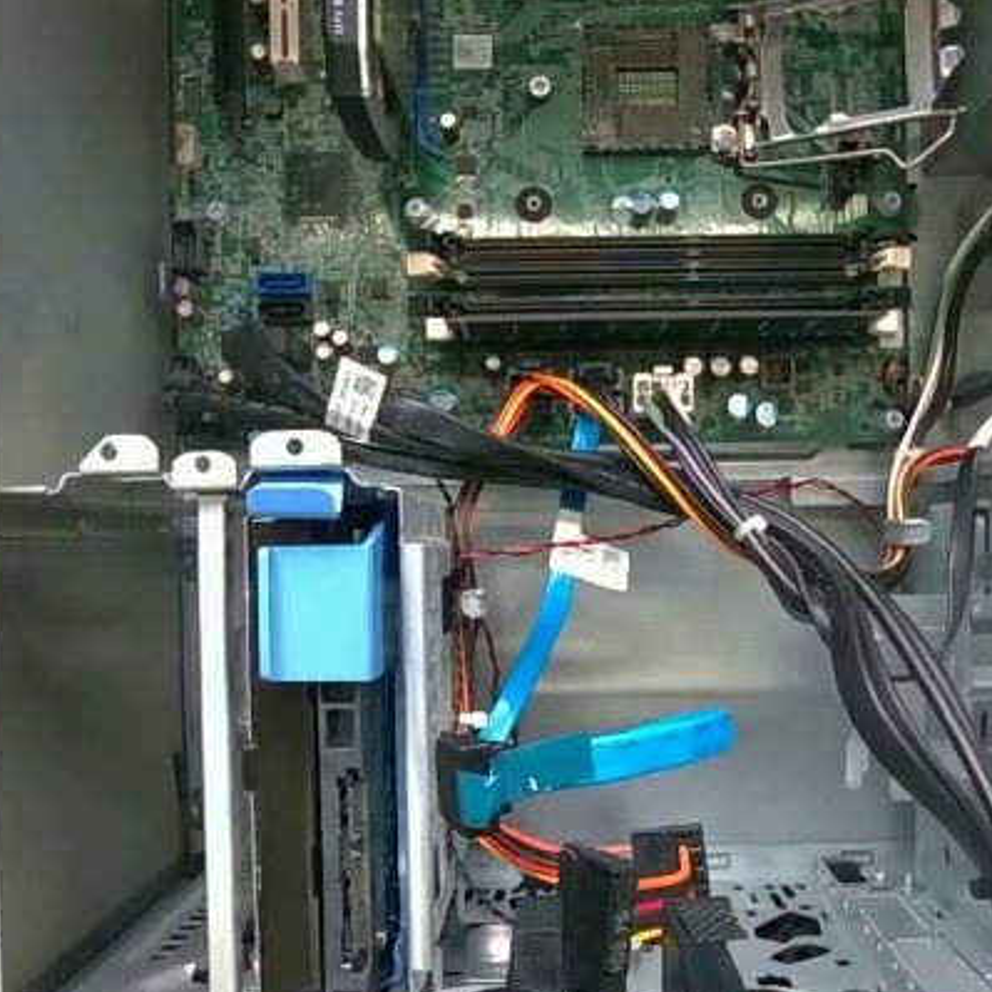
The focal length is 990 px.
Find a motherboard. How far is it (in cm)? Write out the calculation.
Pixel: (456, 167)
Endpoints: (175, 201), (911, 201)
Size in the image = 911 - 175 = 736 px
Real size ≈ 24.4 cm
Depth = focal length * real size / size in the image = 990 * 24.4 / 736 = 32.8 cm
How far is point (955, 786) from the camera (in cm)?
22.1
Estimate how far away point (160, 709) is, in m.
0.318
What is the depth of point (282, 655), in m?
0.189
